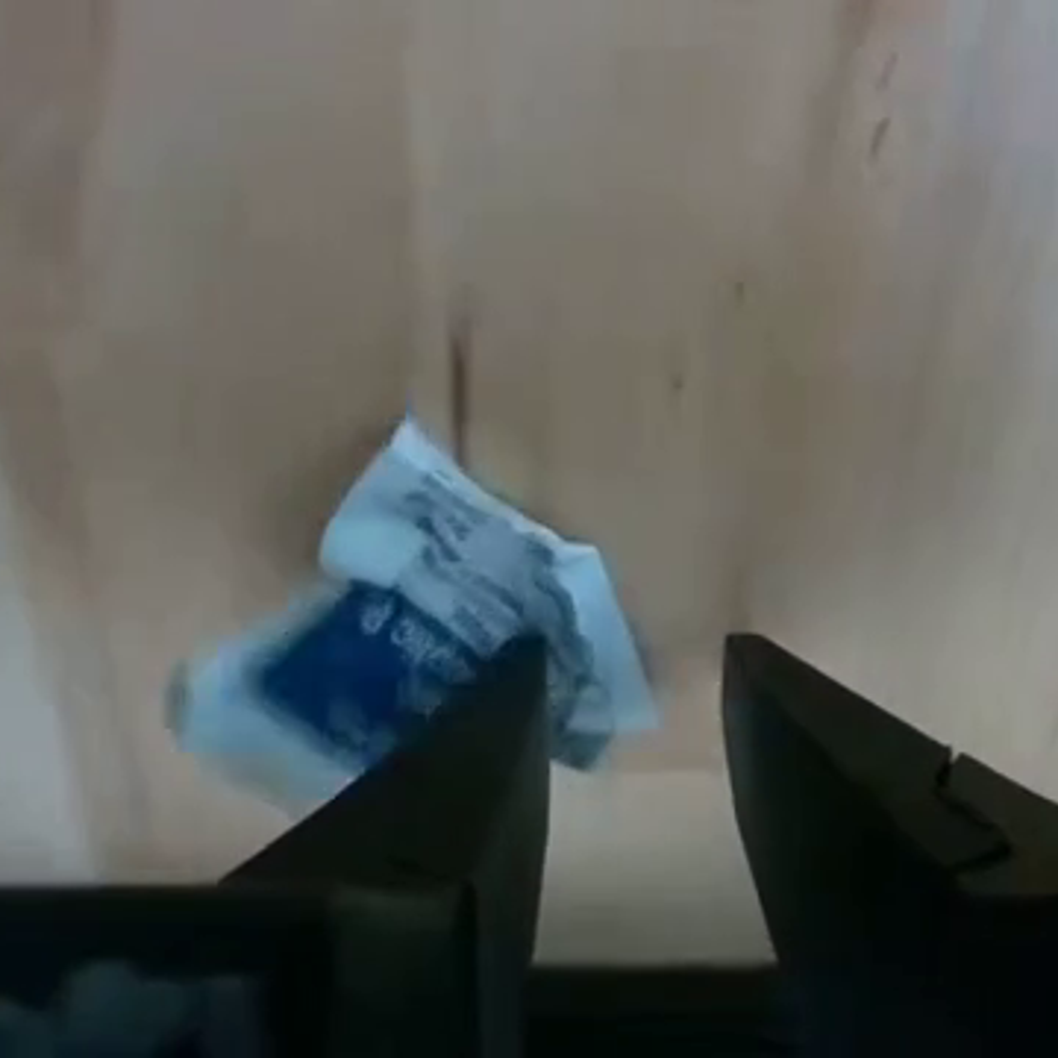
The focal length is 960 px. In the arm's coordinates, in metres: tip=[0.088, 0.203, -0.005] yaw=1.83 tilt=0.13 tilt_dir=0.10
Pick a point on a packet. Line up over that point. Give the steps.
Packet: at (409, 630)
Spot straight below the gripper: (658, 672)
Offset right in the picture ≈ -0.027 m
Offset up in the picture ≈ 0.006 m
Picture right, in the arm's axes = (cos(yaw), sin(yaw)) = (cos(1.83), sin(1.83)) = (-0.256, 0.967)
Picture up, in the arm's axes = (-sin(yaw), cos(yaw)) = (-0.967, -0.256)
Move = offset right * picture right + offset up * picture up = -0.027 * (-0.256, 0.967) + 0.006 * (-0.967, -0.256) = (0.001, -0.028) m
Target = tip + move = (0.088, 0.203) + (0.001, -0.028) = (0.089, 0.175) m
Distance to move = sqrt(0.001^2 + (-0.028)^2) = 0.028 m
Already lined up (within 0.02 m)? 0.028 >= 0.02, so no
